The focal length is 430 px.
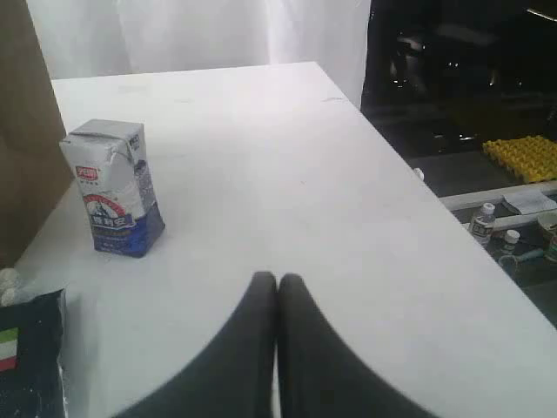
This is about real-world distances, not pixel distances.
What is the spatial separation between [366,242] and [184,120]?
319 millimetres

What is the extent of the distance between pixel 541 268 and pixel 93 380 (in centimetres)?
102.2

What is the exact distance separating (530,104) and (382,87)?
587mm

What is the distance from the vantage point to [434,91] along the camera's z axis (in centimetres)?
171.9

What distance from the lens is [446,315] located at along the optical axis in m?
0.297

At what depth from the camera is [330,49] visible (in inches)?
32.24

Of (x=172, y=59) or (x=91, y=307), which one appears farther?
(x=172, y=59)

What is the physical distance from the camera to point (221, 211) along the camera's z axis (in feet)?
1.323

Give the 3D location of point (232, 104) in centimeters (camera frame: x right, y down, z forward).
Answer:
(-6.4, -12.1, 61.1)

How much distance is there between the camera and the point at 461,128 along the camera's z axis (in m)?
1.738

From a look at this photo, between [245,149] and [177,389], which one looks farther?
[245,149]

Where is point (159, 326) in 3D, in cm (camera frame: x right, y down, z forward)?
(-8.1, 9.4, 29.6)

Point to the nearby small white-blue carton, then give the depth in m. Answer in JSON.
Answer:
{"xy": [114, 186], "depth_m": 0.315}

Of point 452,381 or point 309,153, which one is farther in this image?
point 309,153

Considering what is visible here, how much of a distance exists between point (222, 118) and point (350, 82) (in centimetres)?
38.7

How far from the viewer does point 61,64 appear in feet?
2.422

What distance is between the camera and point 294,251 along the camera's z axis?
1.165 feet

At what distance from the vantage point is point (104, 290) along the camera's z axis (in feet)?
1.064
